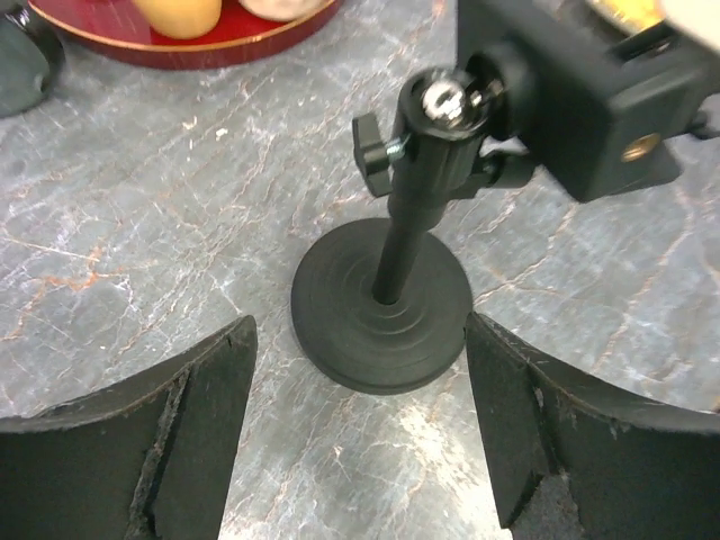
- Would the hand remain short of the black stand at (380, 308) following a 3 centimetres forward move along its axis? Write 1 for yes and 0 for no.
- 1
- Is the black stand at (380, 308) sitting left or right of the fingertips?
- Right.
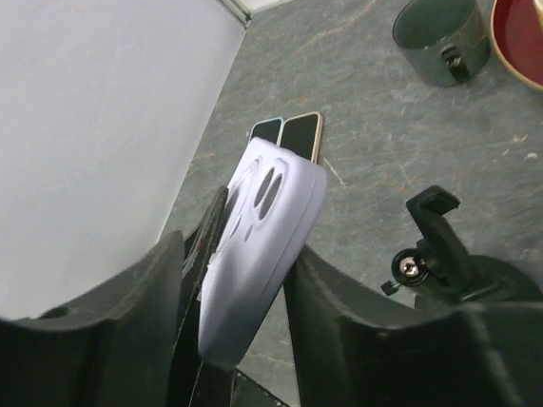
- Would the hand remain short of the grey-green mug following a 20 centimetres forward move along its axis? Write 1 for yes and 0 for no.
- 1
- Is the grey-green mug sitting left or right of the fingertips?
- Right.
